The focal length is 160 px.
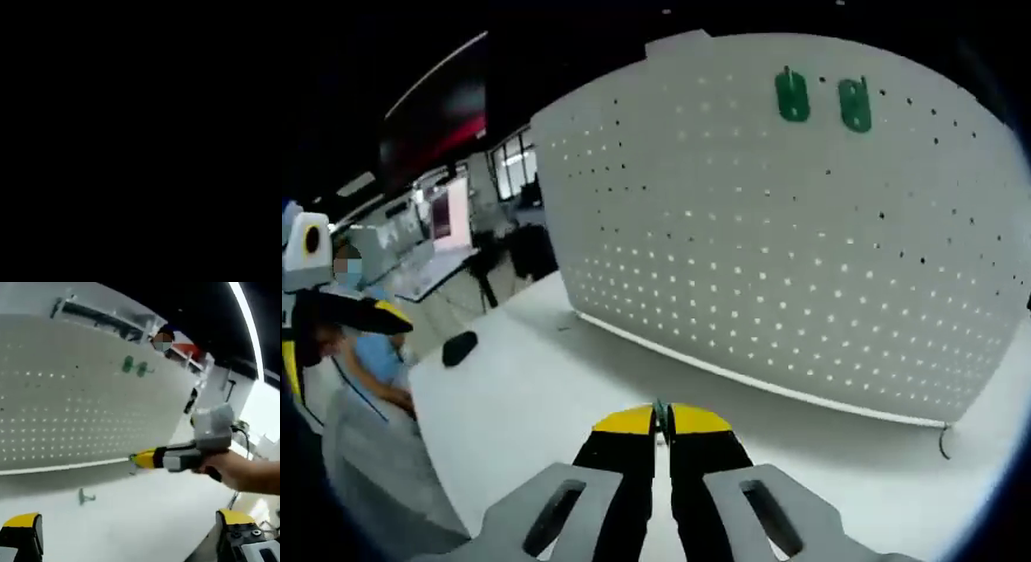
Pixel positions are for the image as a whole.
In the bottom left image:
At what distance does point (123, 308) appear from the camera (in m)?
2.556

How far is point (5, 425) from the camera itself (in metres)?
0.250

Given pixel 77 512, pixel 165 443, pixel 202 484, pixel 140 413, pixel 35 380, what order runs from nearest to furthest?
pixel 35 380 < pixel 77 512 < pixel 140 413 < pixel 202 484 < pixel 165 443

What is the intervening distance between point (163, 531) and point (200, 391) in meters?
5.150

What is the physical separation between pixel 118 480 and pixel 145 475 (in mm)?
113

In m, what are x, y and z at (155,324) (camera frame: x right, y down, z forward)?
(0.333, -1.856, 2.576)

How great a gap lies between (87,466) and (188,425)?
1198 millimetres

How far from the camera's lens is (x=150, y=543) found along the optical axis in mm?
276

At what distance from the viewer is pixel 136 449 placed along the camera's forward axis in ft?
1.892

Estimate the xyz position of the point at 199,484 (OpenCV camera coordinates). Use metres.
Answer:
(0.246, 0.248, 0.577)

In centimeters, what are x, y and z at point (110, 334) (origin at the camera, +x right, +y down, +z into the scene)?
(-6.4, -20.3, 32.1)

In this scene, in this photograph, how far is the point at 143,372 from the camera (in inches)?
17.09

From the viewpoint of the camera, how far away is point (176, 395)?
583 mm

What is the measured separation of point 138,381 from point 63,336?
23.9cm

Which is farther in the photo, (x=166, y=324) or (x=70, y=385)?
(x=166, y=324)

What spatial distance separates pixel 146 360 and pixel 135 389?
9.0 centimetres

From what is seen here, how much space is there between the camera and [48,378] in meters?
0.280

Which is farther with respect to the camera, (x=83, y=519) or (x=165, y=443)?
(x=165, y=443)

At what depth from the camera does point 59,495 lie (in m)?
0.312

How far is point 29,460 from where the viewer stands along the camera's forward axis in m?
0.321

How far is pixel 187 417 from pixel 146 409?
1.486 metres

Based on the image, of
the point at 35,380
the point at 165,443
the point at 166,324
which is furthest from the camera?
the point at 166,324
